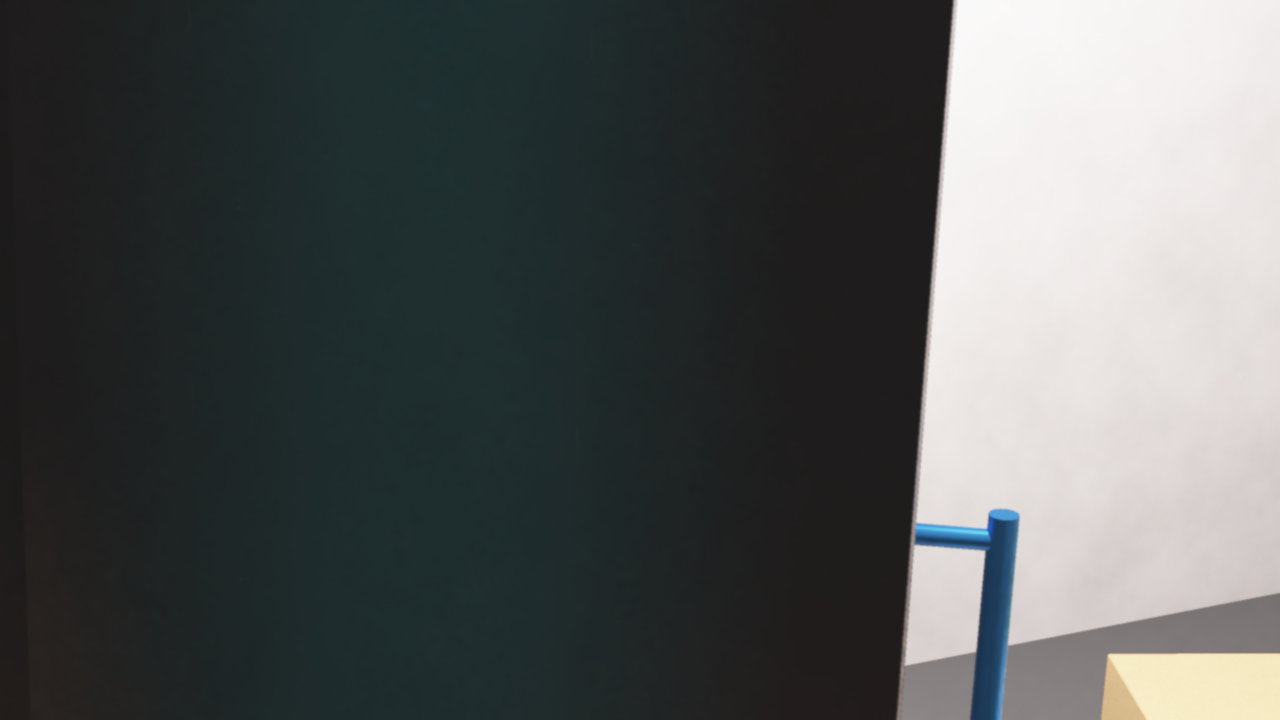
> what depth is the surface at (x=805, y=476) at
1. 3.6 ft
2. 2.3 ft
2
> Can you measure the surface at (x=1275, y=692) to the surface at (x=1140, y=705)?
1. 0.1 ft
2. 0.2 ft
3. 0.5 ft
4. 0.3 ft
4
> Distance from camera to the surface at (x=1225, y=684): does it exceed 6 ft?
1. Yes
2. No
2
